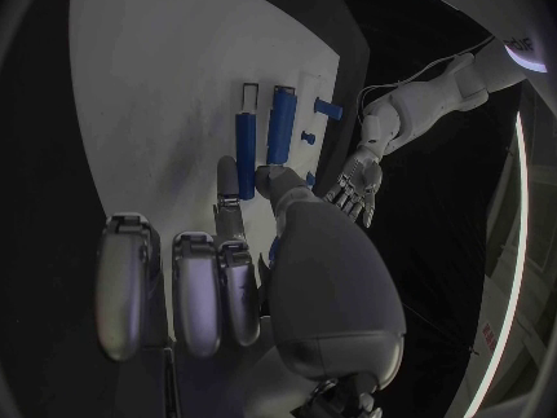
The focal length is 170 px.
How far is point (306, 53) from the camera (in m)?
0.19
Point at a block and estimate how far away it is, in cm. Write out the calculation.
Pixel: (282, 123)
Edge pixels: (268, 124), (293, 127)
Span in the image = sqrt((293 - 268)**2 + (127 - 124)**2) = 25 px
Actual span ~ 2.5 cm
Distance from the camera = focal length * actual span / span in the image = 170 * 2.5 / 25 = 17.0 cm
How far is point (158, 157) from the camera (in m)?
0.10
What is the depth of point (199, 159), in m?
0.14
